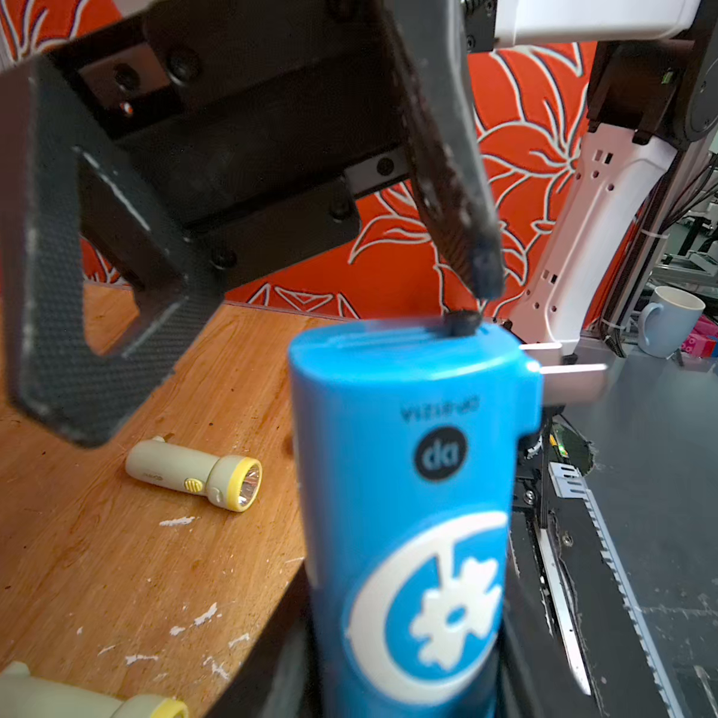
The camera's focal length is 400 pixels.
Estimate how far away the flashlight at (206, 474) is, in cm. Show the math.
Actual size: about 12.4 cm
Edges: (128, 455), (259, 488)
Apparent size = sqrt((259 - 128)^2 + (488 - 455)^2) = 135 px
Depth = focal length * actual size / apparent size = 400 * 12.4 / 135 = 36.7 cm
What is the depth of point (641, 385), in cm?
65.8
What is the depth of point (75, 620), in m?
0.29
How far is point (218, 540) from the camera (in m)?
0.36
